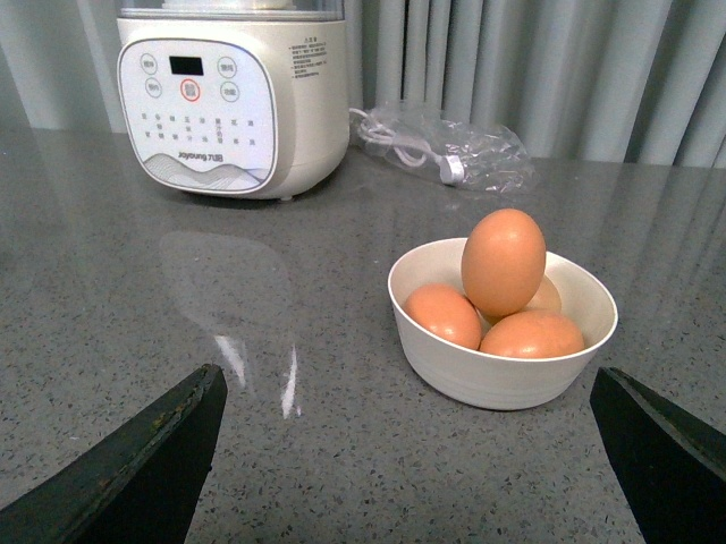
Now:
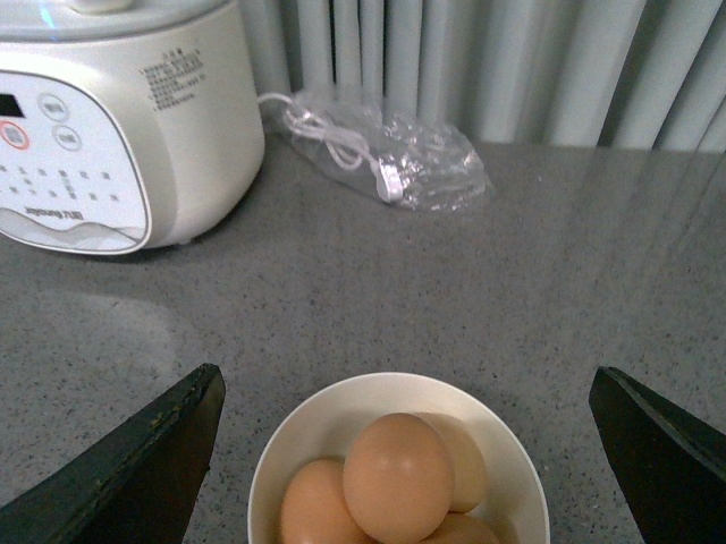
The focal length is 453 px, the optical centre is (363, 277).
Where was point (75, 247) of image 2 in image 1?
[208, 187]
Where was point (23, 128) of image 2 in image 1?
[199, 84]
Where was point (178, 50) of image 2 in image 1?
[314, 38]
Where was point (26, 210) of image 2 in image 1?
[179, 154]
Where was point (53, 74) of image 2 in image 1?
[234, 42]
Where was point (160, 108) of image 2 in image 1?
[296, 77]
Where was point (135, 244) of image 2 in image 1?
[258, 184]
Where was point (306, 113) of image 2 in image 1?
[378, 125]
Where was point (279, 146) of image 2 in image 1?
[353, 151]
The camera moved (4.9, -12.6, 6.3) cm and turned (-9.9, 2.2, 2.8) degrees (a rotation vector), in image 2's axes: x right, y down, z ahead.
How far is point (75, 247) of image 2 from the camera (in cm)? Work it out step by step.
Same point in image 1: (208, 187)
Lens distortion: small
With the camera's turn undone = (208, 187) rotated by (9.9, -2.2, -2.8) degrees = (173, 109)
Shift in y = 109 − 247 = -138 px
Pixels from centre = 109 − 277 = -168 px
Depth = (focal length × move down − pixels from centre × move ahead) / shift = (453 × (-12.6) − (-168) × 6.3) / (-138) = (-5707.8 − (-1058.4)) / (-138) = -4649.4 / (-138) = 33.7 cm
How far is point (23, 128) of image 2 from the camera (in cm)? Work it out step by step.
Same point in image 1: (199, 84)
Lens distortion: small
With the camera's turn undone = (199, 84) rotated by (9.9, -2.2, -2.8) degrees = (150, -11)
Shift in y = -11 − 128 = -139 px
Pixels from centre = -11 − 277 = -288 px
Depth = (focal length × move down − pixels from centre × move ahead) / shift = (453 × (-12.6) − (-288) × 6.3) / (-139) = (-5707.8 − (-1814.4)) / (-139) = -3893.4 / (-139) = 28.0 cm
